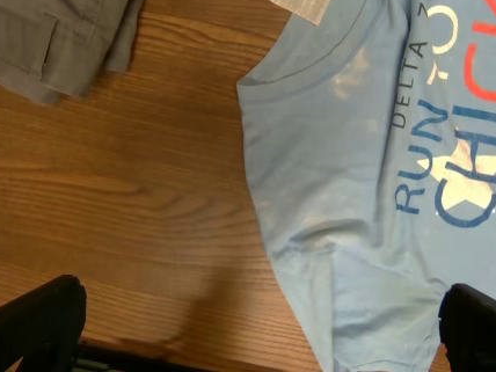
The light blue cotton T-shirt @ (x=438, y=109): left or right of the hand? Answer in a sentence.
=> With respect to the fingers, the light blue cotton T-shirt is located on the right.
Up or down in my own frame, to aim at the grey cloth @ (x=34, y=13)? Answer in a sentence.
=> From the wrist cam's viewpoint, getting the tool on the grey cloth @ (x=34, y=13) means going up.
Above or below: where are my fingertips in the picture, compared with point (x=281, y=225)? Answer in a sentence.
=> The fingertips appear below point (x=281, y=225) in the picture.
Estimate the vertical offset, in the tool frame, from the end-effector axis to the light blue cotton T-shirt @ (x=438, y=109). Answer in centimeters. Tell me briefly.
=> It's 3.1cm down in the gripper's frame.
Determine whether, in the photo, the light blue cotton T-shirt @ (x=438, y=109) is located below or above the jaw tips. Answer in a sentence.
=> In the photo, the light blue cotton T-shirt @ (x=438, y=109) is above the jaw tips.
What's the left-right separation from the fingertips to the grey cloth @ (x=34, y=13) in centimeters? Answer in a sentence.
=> The horizontal offset in the image from the tool tip to the grey cloth @ (x=34, y=13) is 16.6cm to the left.
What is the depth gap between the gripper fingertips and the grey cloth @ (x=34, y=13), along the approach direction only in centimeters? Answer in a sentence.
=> Projected onto the approach axis, the distance from the fingertips to the grey cloth @ (x=34, y=13) comes to 21.6cm.
